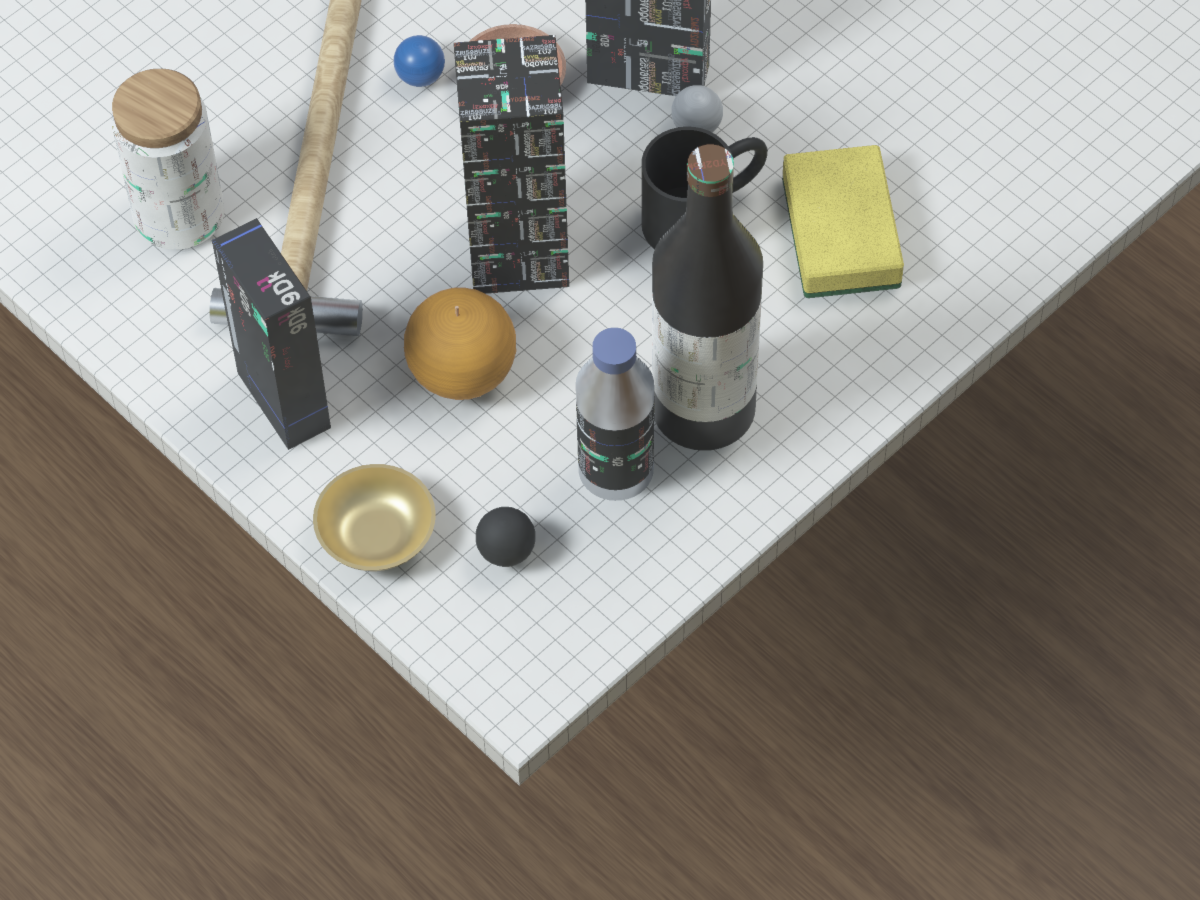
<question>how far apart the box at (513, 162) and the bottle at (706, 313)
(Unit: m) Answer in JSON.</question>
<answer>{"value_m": 0.2}</answer>
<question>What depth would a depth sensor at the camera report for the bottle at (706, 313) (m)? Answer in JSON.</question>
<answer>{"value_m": 2.3}</answer>
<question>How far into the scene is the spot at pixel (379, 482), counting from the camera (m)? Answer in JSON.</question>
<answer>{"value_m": 2.4}</answer>
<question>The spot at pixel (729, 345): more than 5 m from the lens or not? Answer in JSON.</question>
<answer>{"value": false}</answer>
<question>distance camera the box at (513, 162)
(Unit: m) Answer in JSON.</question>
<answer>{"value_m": 2.3}</answer>
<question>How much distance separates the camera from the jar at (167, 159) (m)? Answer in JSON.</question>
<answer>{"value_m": 2.4}</answer>
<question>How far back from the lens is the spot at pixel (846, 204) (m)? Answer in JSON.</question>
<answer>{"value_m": 2.5}</answer>
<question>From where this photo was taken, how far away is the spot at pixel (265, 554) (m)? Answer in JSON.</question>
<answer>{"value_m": 3.2}</answer>
